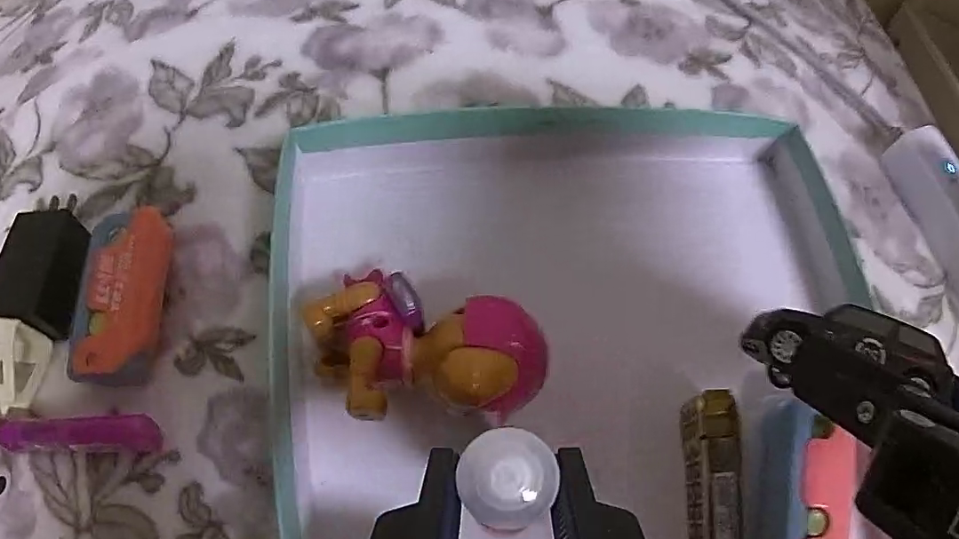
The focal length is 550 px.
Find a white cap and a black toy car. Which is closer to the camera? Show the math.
White cap: pixel (508, 479), depth: about 9.9 cm
Black toy car: pixel (849, 351), depth: about 12.4 cm
Depths: 9.9 < 12.4
Closer to the camera: white cap
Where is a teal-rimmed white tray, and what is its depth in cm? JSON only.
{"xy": [289, 284], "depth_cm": 18.0}
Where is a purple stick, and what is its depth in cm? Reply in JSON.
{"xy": [75, 431], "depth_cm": 15.6}
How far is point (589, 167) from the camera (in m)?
0.232
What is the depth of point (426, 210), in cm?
21.6
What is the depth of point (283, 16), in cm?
25.3
